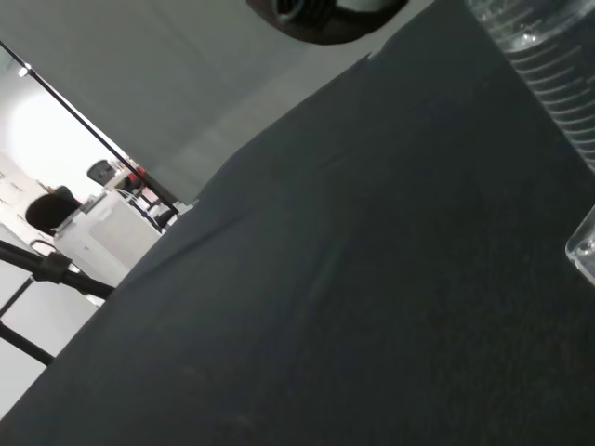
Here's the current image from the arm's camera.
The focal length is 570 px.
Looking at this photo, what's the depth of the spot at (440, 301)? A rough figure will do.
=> I'd estimate 0.21 meters.
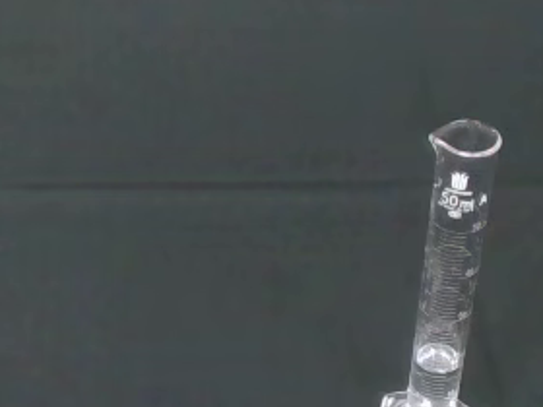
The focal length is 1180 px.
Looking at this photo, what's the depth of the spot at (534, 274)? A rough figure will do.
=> I'd estimate 0.74 meters.
